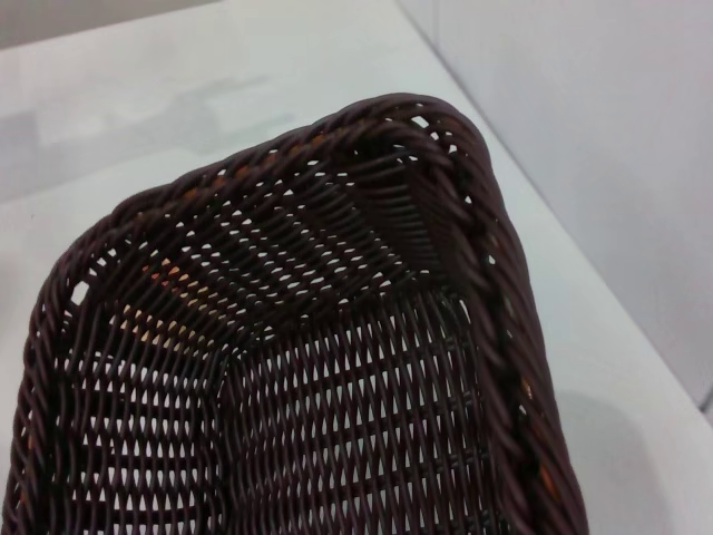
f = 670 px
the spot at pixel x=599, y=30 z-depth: 0.369 m
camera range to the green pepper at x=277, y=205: no green pepper in view
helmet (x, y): not found
